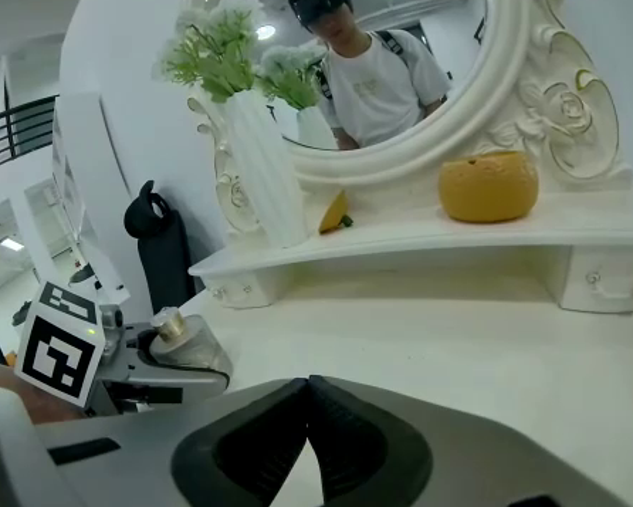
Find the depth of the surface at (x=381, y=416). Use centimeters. 6.4 cm, roughly.
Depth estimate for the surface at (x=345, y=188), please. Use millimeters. It's 296 mm away.
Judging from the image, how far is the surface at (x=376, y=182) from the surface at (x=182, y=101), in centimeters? It's about 60.0 cm.
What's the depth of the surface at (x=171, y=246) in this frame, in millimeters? Close to 626 mm.
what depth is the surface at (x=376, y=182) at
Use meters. About 0.275 m.
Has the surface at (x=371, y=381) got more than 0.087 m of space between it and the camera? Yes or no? Yes
